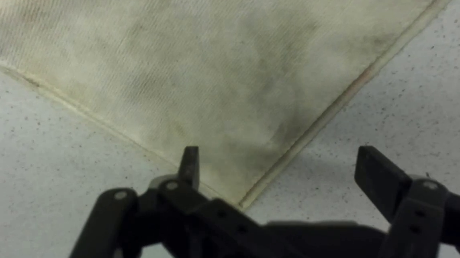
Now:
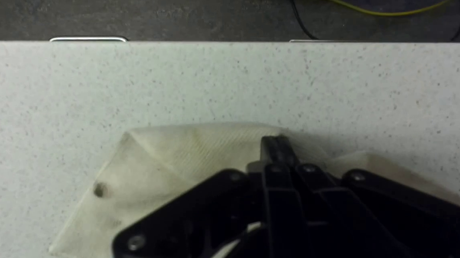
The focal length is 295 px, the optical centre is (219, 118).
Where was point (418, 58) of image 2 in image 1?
out of view
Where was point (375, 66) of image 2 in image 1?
out of view
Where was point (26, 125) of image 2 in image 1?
out of view
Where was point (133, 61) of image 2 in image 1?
out of view
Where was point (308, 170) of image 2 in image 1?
on the gripper
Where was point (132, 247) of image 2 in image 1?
on the gripper
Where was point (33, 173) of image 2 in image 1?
out of view
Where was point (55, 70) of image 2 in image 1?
out of view
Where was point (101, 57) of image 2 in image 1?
out of view
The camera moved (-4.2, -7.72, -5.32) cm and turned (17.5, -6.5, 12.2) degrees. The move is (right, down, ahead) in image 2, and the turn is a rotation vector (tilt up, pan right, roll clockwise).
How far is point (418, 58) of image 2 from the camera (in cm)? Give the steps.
In image 1: out of view, so can't triangulate
Depth ~ 22.8 cm
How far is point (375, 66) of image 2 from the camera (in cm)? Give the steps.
In image 1: out of view, so can't triangulate
Depth ~ 23.2 cm
